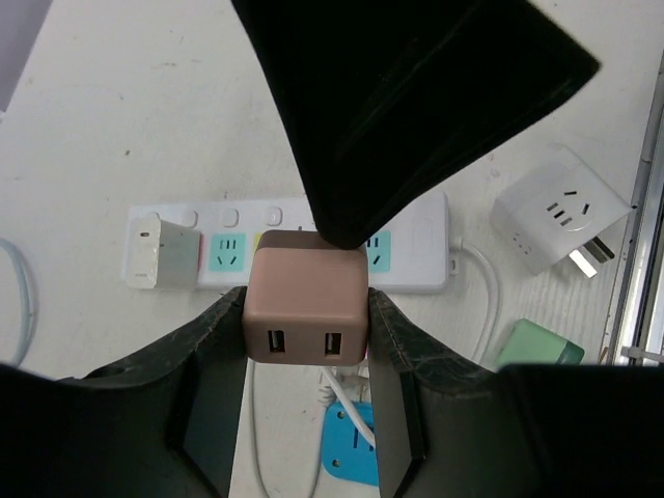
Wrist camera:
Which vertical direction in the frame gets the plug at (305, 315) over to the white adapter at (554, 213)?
Up

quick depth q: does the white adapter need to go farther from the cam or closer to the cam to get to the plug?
Closer

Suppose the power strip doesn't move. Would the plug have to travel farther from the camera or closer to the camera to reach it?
Farther

